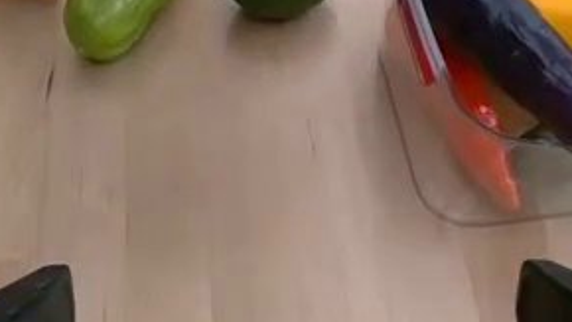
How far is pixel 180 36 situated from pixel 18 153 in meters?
0.132

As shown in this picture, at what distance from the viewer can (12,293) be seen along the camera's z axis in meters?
0.089

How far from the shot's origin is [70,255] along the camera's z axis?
0.350m

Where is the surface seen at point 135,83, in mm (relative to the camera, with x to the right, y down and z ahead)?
(-99, -50, 412)

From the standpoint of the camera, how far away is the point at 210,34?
1.427 ft

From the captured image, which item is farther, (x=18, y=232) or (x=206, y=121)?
(x=206, y=121)

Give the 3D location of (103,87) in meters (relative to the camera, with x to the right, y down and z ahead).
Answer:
(-0.119, -0.047, 0.410)

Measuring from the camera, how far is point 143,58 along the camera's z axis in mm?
423

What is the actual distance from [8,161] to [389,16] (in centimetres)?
24.7

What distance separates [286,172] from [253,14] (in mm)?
115

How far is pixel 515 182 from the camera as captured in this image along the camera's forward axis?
35.6 centimetres

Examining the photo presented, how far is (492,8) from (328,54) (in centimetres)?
12.0

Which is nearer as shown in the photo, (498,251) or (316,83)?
(498,251)

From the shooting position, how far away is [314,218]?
1.211 feet

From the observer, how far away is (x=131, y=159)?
38.3 centimetres

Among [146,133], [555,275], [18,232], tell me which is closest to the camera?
[555,275]

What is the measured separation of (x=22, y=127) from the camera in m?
0.392
